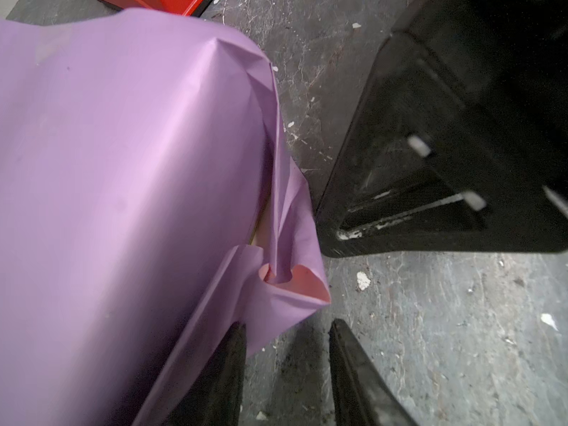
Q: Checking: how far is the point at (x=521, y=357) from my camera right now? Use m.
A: 0.096 m
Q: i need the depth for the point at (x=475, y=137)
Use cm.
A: 5.0 cm
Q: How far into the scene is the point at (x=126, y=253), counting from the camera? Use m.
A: 0.070 m
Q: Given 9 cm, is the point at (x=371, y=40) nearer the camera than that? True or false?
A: false
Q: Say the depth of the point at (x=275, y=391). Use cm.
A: 11.7 cm
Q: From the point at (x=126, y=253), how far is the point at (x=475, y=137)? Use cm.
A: 9.2 cm
